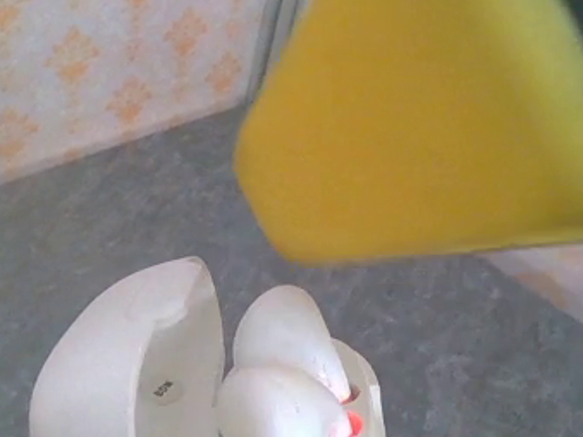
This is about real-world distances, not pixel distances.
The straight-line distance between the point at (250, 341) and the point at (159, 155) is 659mm.
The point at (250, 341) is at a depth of 77mm.
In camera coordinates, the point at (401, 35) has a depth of 55mm.
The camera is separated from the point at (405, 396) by 530mm.
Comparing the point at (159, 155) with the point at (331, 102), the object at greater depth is the point at (159, 155).
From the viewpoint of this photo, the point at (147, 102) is 740mm away.
